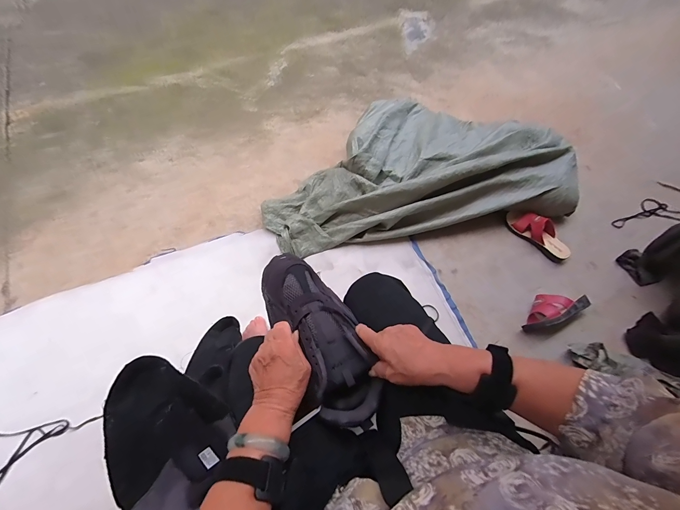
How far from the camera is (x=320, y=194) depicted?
102.9cm

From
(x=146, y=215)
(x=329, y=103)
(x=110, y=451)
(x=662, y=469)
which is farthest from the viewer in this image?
(x=329, y=103)

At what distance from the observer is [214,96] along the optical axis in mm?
1361

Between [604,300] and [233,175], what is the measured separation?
4.548 feet

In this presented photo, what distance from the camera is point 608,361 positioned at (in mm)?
810

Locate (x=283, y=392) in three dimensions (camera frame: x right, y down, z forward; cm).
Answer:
(-6.6, 16.1, 35.2)

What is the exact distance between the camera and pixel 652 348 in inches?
34.25

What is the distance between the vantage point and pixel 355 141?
3.388ft

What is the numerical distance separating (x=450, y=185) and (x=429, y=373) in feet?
2.503

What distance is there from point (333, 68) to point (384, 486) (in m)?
1.705

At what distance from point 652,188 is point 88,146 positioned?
232.4 cm

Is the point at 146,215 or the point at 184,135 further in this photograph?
the point at 184,135

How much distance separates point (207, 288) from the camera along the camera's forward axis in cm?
95.3

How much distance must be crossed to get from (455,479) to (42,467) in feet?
3.164

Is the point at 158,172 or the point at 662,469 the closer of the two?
the point at 662,469

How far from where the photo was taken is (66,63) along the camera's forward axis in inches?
65.51

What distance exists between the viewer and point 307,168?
1240 mm

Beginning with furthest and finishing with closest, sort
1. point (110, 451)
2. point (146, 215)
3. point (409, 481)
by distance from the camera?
point (146, 215) → point (110, 451) → point (409, 481)

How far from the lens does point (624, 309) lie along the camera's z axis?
38.48 inches

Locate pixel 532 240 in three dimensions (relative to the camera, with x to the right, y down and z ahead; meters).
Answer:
(0.681, -0.051, 1.060)

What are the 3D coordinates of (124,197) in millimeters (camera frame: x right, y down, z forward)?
(-798, -213, 1113)

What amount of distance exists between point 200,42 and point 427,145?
1655 mm

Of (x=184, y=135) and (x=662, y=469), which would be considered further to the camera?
(x=184, y=135)
